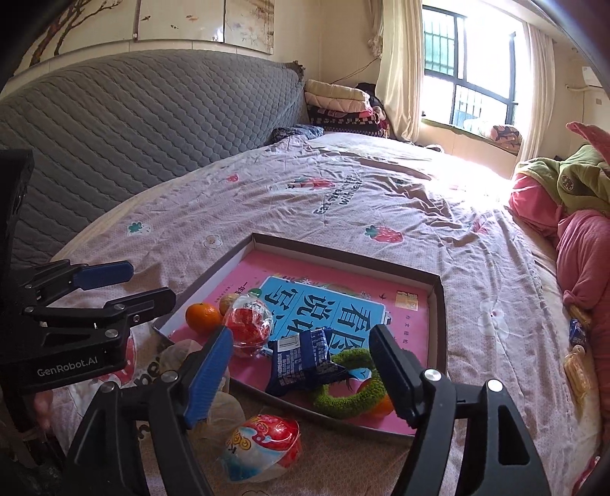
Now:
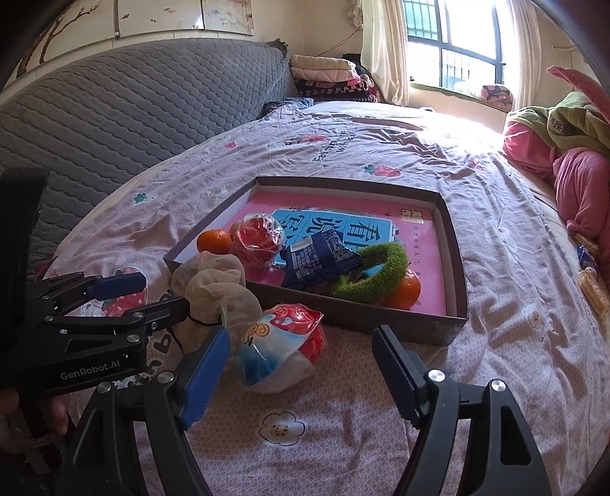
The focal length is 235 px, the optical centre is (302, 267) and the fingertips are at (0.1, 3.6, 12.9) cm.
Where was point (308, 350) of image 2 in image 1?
[284, 462]
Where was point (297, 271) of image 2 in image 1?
[281, 379]
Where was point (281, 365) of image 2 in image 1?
[260, 473]
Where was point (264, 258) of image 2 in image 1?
[250, 350]
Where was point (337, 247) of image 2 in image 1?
[323, 361]
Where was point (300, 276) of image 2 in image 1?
[283, 383]
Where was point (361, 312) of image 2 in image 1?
[338, 424]
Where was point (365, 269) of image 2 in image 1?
[349, 371]
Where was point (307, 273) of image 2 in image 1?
[290, 381]
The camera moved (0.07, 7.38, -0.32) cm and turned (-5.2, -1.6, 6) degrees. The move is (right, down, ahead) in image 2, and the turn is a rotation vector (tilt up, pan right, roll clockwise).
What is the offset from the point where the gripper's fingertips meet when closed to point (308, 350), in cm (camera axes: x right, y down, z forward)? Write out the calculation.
Same point in image 1: (284, 462)
Lens distortion: too large to triangulate
Depth ≈ 13.7 cm
Right of the camera ≈ 0.3 cm
Down from the camera ≈ 5.1 cm
From the fingertips = (right, down, depth) - fingertips = (0.3, 5.1, 13.7) - (0.1, 3.6, 12.9) = (0.2, 1.5, 0.8) cm
Between the fingers? maybe
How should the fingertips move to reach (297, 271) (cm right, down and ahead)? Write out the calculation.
Same point in image 1: (281, 379)
Lens distortion: too large to triangulate
Depth ≈ 19.0 cm
Right of the camera = (x - centre x) * depth / focal length = (297 - 302) * 19.0 / 235 = -0.4 cm
Down from the camera = (y - centre y) * depth / focal length = (271 - 267) * 19.0 / 235 = 0.3 cm
From the fingertips = (right, down, depth) - fingertips = (-0.4, 0.3, 19.0) - (0.1, 3.6, 12.9) = (-0.5, -3.3, 6.1) cm
Between the fingers? no
